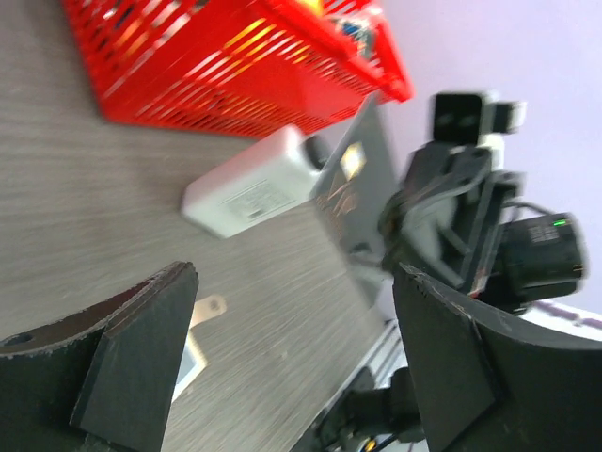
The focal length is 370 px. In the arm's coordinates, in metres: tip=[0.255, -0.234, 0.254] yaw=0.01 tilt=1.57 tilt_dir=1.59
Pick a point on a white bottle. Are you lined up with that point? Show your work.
White bottle: pixel (270, 178)
Where the gripper would land if lowered vertically: (29, 384)
Gap right in the picture ≈ 0.086 m
Gap up in the picture ≈ 0.196 m
Picture right, in the arm's axes = (cos(yaw), sin(yaw)) = (cos(0.01), sin(0.01)) = (1.000, 0.010)
Picture up, in the arm's axes = (-sin(yaw), cos(yaw)) = (-0.010, 1.000)
Move = gap right × picture right + gap up × picture up = 0.086 × (1.000, 0.010) + 0.196 × (-0.010, 1.000) = (0.084, 0.197) m
New position = tip + move = (0.255, -0.234) + (0.084, 0.197) = (0.339, -0.037) m
Distance to move = √(0.084² + 0.197²) = 0.214 m
Lined up (within 0.02 m)? 0.214 ≥ 0.02, so no
